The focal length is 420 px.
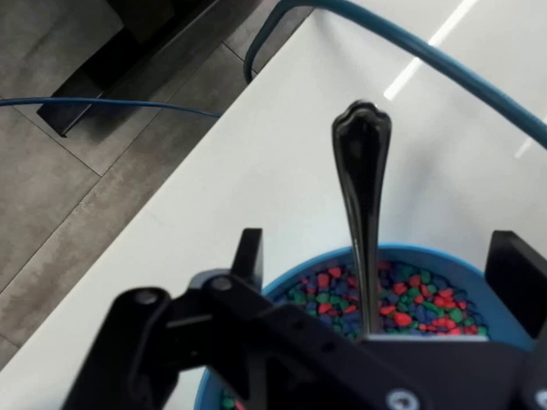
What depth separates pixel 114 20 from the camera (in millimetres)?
1028

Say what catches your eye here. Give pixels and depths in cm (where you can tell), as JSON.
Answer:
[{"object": "silver spoon", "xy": [362, 171], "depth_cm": 16.2}, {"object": "cable", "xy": [470, 85]}]

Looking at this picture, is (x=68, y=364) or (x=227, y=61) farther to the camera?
(x=227, y=61)

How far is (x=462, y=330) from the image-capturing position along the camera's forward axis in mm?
217

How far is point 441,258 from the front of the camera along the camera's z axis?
0.638 feet

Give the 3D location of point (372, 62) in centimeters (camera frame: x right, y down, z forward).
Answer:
(6.0, -8.6, 24.9)

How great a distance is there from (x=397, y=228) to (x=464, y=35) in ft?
0.414

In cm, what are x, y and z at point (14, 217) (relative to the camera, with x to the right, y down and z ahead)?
(-63.8, 3.1, 107.2)

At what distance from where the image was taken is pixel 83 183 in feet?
3.538

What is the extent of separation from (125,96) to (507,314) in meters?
1.054

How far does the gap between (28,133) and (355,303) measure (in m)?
1.083

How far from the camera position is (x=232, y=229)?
249mm

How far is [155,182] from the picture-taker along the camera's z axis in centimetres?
109.1

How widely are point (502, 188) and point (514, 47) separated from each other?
3.50 inches

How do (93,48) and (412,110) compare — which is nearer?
(412,110)

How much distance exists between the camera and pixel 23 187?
1069 millimetres

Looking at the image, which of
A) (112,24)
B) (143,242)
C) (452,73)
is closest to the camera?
(452,73)

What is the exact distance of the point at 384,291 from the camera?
8.46 inches
